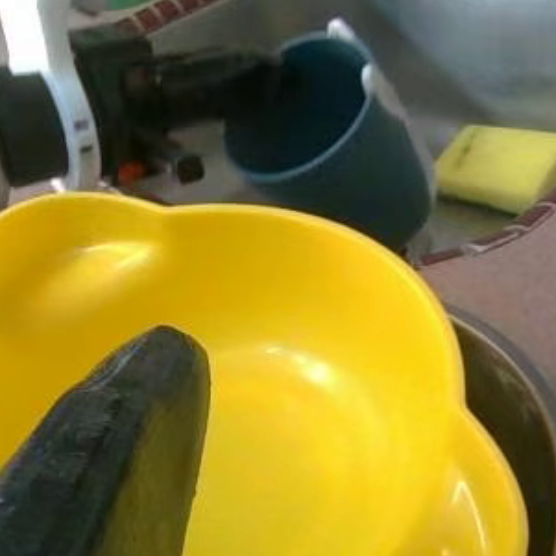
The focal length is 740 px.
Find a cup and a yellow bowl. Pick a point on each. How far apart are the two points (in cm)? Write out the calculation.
Cup: pixel (333, 150), depth ≈ 31.3 cm
Yellow bowl: pixel (359, 529), depth ≈ 17.0 cm
Offset across the image ≈ 12.1 cm
Depth offset = 31.3 - 17.0 = 14.3 cm
Distance = sqrt(offset across the image^2 + depth offset^2) = sqrt(12.1^2 + 14.3^2) = 18.7 cm
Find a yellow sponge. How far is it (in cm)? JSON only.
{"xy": [494, 167], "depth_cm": 55.7}
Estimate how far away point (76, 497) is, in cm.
6.3
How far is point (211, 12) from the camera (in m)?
0.599
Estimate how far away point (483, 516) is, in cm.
13.8
